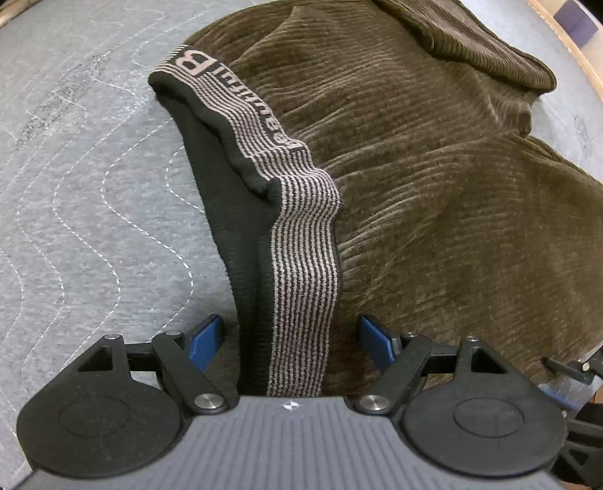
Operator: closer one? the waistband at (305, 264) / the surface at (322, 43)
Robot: waistband at (305, 264)
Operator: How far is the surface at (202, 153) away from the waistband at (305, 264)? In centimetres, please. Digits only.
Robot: 11.0
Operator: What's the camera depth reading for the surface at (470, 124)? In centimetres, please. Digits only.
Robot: 20.2
